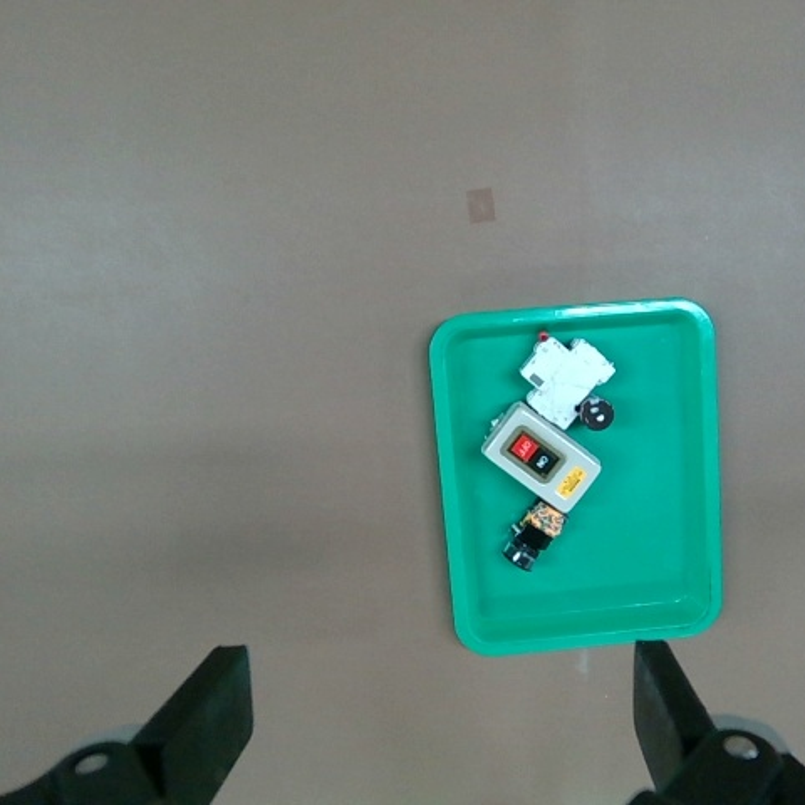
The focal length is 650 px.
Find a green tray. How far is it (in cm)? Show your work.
Pixel: (633, 571)
Edges: (568, 307), (594, 645)
Apparent span = sqrt((594 - 568)**2 + (645 - 307)**2) = 339 px
Physical span ~ 33.2 cm
Depth = focal length * physical span / apparent span = 650 * 33.2 / 339 = 63.7 cm
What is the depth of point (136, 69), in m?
0.573
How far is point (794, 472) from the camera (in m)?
0.650
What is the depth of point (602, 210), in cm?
60.6
